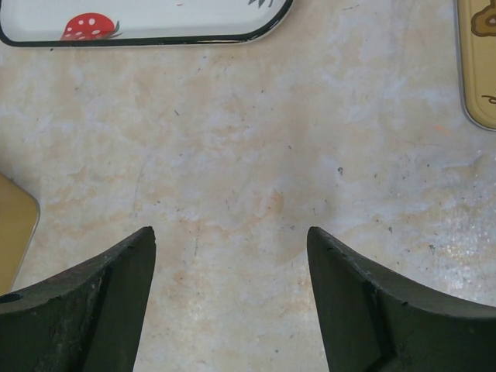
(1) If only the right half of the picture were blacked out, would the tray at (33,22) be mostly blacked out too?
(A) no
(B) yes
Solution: A
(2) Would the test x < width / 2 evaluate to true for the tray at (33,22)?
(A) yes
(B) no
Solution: A
